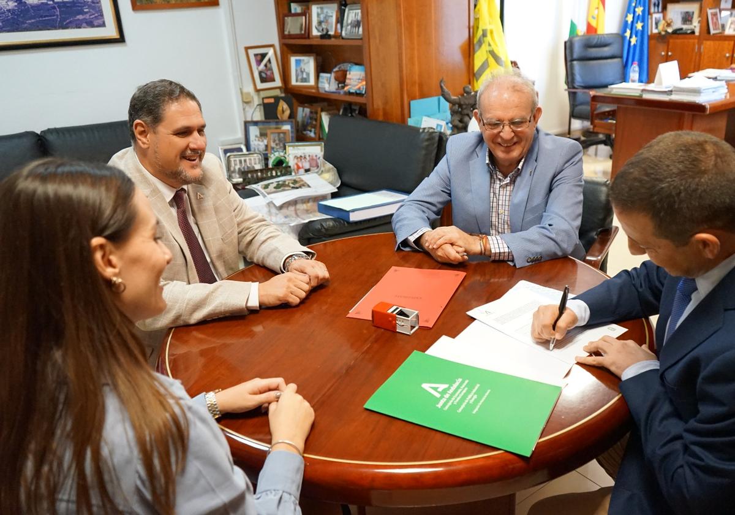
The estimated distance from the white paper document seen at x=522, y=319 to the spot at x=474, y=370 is 0.22 m.
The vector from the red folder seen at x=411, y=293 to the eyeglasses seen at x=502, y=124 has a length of 0.53 m.
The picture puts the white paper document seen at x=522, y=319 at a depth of 1.61 m.
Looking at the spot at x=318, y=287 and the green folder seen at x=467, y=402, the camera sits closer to the green folder seen at x=467, y=402.
